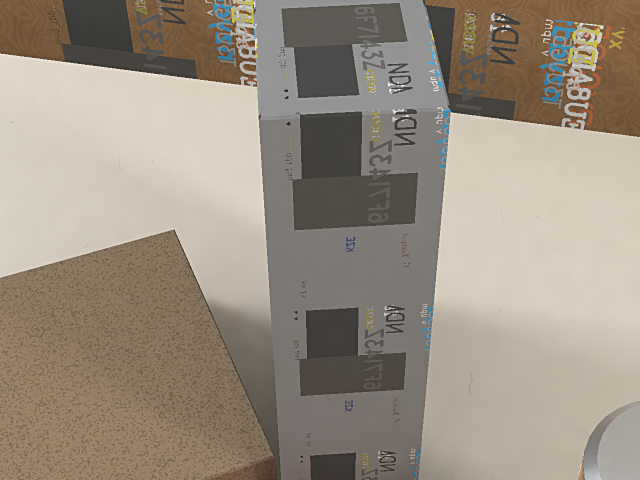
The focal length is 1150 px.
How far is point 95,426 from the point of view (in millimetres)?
488

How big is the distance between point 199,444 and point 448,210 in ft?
0.767

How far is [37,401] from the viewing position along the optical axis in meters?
0.497

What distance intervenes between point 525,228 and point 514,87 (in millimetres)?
133

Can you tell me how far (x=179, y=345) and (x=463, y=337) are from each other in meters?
0.151

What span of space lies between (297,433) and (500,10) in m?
0.352

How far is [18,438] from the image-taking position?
0.484 metres

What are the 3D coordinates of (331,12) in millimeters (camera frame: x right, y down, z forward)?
(4, -74, 373)

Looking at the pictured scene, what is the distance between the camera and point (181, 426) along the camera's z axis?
48.7cm

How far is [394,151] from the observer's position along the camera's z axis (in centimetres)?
34.8

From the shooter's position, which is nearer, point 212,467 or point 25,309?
point 212,467

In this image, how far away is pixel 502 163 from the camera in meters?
0.679

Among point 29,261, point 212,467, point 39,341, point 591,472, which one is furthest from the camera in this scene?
point 29,261

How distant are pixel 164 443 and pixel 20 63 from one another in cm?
36.5

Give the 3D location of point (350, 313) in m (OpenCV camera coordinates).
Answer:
(0.011, 0.026, 0.399)

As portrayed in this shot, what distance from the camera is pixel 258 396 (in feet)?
1.833

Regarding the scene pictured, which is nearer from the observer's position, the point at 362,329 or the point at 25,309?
the point at 362,329

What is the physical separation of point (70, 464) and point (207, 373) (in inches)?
2.81

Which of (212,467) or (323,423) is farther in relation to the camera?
(212,467)

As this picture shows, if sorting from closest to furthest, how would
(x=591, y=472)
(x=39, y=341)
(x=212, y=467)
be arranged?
(x=591, y=472) < (x=212, y=467) < (x=39, y=341)

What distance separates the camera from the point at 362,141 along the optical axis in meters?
0.344

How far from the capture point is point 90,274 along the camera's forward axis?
55.1 centimetres

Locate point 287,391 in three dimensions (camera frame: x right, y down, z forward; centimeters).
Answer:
(-1.2, 5.6, 42.7)
